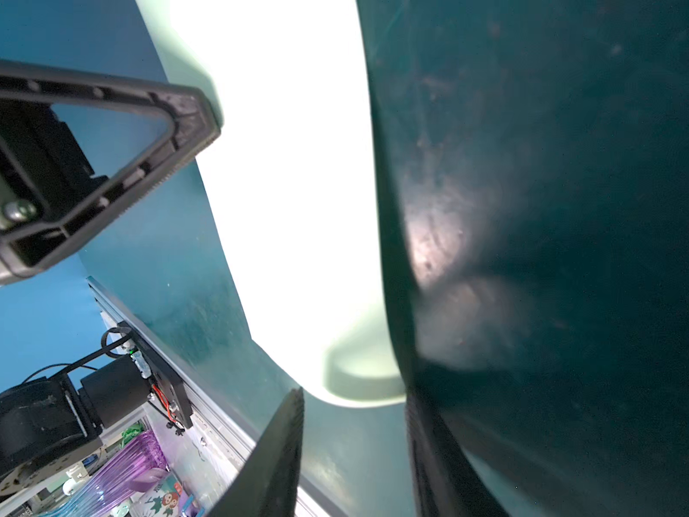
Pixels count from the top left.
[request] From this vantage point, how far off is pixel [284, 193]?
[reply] 9.9 cm
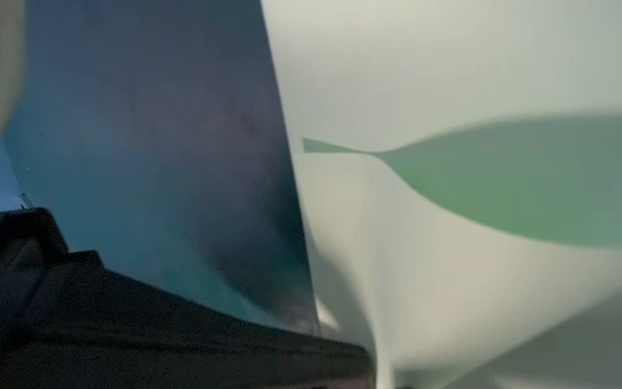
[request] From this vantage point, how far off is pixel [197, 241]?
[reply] 18.7 cm
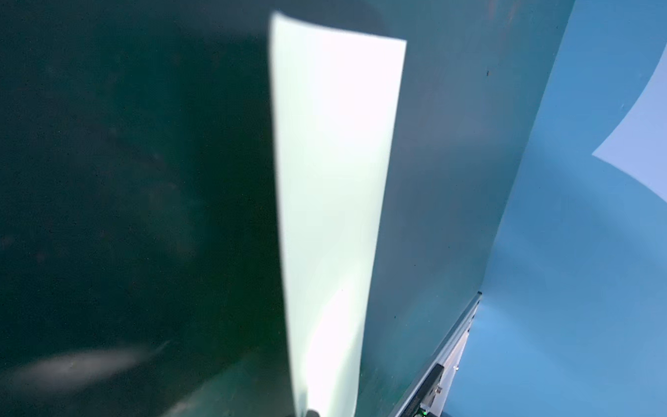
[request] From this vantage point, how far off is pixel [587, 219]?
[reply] 49.3 cm
